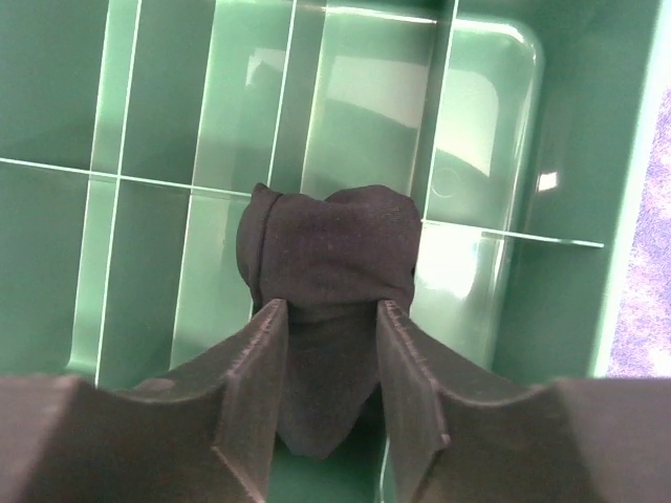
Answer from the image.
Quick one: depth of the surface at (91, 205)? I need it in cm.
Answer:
23.2
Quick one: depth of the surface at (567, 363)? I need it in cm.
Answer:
15.5
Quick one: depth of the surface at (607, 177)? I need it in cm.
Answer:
14.2
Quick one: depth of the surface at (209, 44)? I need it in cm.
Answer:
21.9
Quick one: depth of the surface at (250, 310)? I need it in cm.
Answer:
22.8
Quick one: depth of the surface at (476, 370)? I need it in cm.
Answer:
8.4
